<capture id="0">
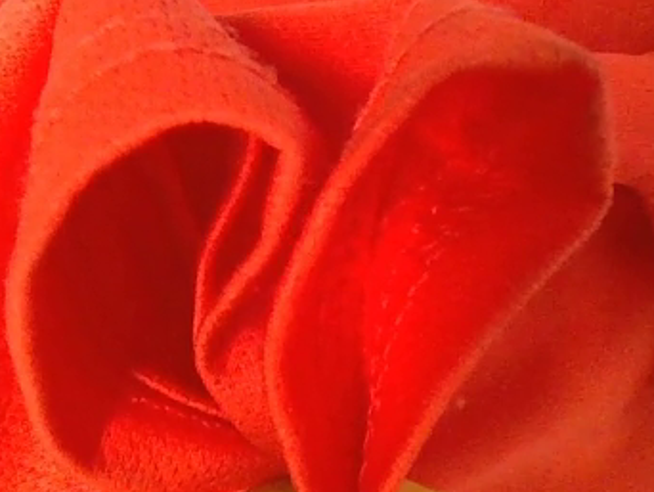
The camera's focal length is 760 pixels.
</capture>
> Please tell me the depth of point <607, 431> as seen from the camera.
168 mm
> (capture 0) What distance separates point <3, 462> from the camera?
120 mm
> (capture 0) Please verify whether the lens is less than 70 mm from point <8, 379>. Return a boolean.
false
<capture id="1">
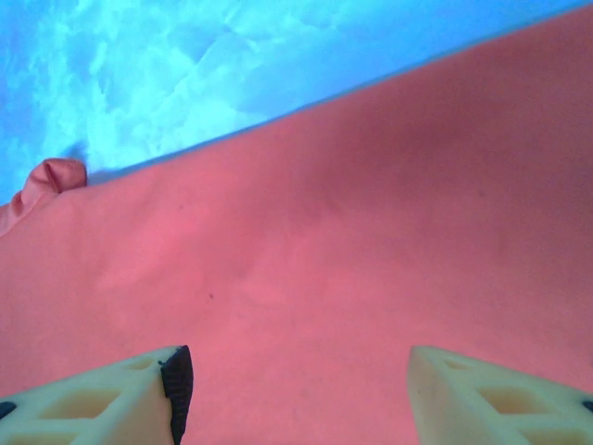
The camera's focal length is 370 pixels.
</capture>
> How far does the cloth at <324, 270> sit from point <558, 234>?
100 mm
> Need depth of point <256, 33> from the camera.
214 mm
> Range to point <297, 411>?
187 mm
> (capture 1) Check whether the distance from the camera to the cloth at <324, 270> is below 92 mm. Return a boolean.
false
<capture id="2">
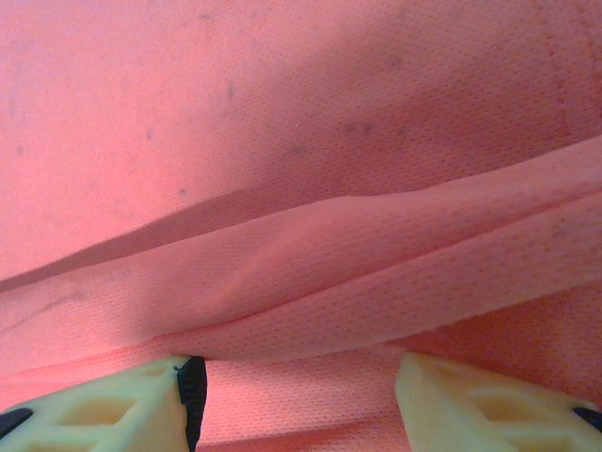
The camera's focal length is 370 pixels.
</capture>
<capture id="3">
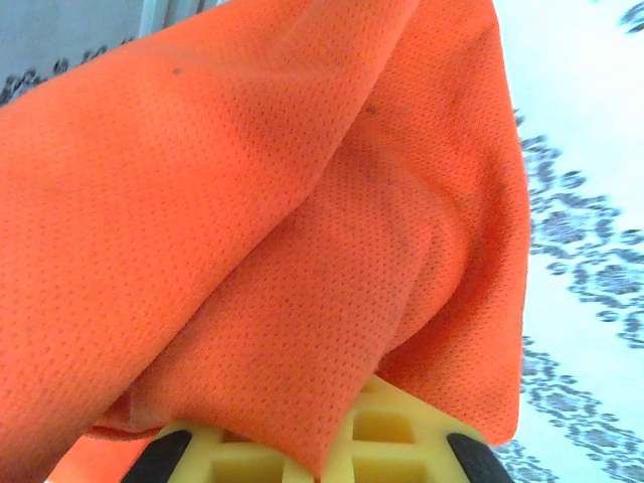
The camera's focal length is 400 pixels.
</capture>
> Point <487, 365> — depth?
88 mm
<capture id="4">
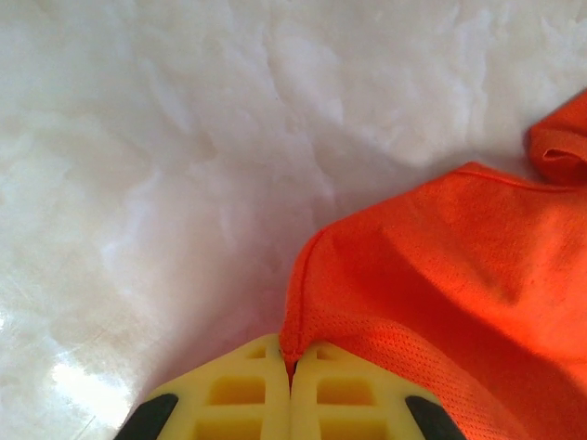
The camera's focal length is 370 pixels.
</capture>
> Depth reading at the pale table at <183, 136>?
141 mm
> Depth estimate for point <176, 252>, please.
144 mm
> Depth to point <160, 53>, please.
135 mm
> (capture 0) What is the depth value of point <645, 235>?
164 mm
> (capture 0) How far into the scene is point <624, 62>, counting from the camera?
152 mm
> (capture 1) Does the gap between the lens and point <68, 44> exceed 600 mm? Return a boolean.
false
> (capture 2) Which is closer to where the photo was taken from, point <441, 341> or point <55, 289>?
point <441, 341>
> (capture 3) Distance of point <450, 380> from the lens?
87 mm
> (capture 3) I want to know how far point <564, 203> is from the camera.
285 mm
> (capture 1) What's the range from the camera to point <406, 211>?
168 mm
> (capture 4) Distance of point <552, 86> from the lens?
191 mm
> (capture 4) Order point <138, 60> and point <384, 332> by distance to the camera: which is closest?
point <384, 332>
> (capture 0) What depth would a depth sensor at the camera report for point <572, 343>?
161 mm
